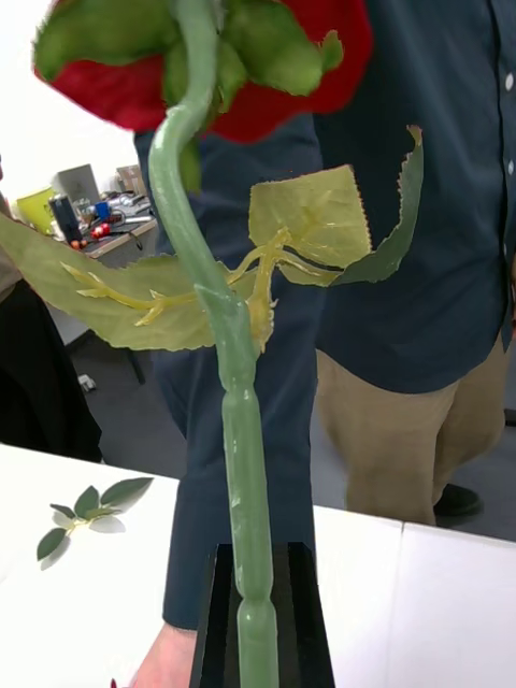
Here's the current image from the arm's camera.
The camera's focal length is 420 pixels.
Input: Could you estimate how far the spot at 41,200 is from the camera in centimetres? Format: JSON
Output: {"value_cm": 222.0}
Input: How much distance separates the camera from the spot at 473,501 in centimetres? Format: JSON
Output: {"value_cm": 124.3}
Input: Please tell me whether the spot at 400,664 or the spot at 17,89 is farther from the camera. Format: JSON
Output: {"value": "spot at 17,89"}
Input: distance from camera to the spot at 55,498 in centimetres? Format: JSON
Output: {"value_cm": 59.5}
Input: If I'm looking through this camera, how far away is the spot at 474,562 in centimetres? Format: JSON
Output: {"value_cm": 40.9}
Input: Estimate the camera's range to the spot at 488,195. Report lengths in centimetres. Format: JSON
Output: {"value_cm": 37.2}
